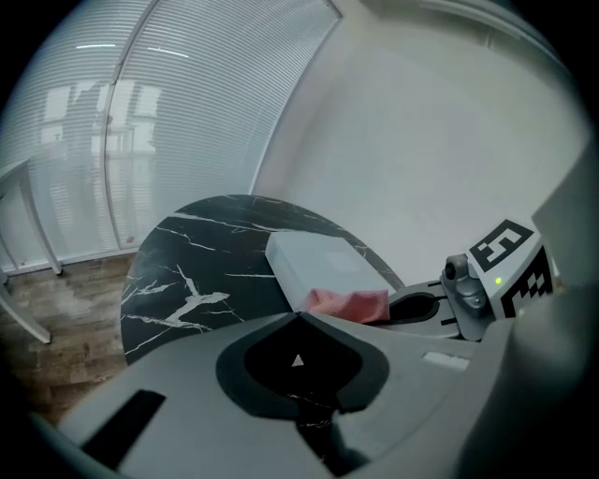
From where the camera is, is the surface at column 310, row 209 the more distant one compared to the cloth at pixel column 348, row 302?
Yes.
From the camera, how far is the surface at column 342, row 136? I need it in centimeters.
The camera is 89.6 cm from the surface at column 342, row 136.
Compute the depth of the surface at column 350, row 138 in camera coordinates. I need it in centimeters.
The depth is 86.3 cm.
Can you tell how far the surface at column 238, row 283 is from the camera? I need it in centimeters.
Looks like 21.1 cm.
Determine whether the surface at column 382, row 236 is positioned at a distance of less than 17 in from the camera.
No.
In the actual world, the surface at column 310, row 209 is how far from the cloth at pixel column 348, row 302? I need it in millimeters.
It comes to 1093 mm.
